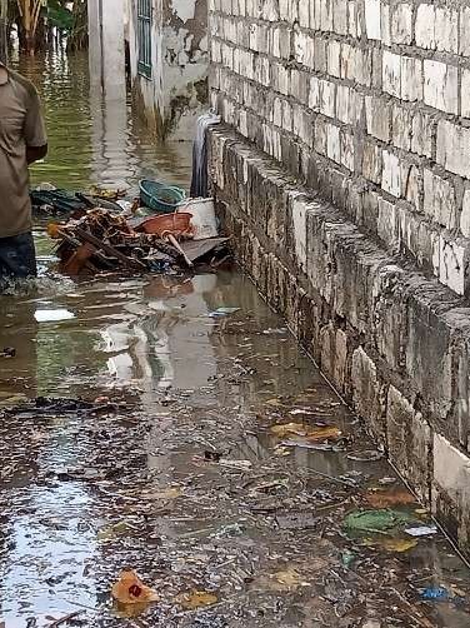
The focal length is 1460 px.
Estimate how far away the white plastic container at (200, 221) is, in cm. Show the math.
Endpoints: (177, 210), (215, 210)
True size ≈ 27.3 cm
Size in pixels = 215 - 177 = 38 px
Depth = focal length * true size / size in pixels = 1460 * 27.3 / 38 = 1048.9 cm
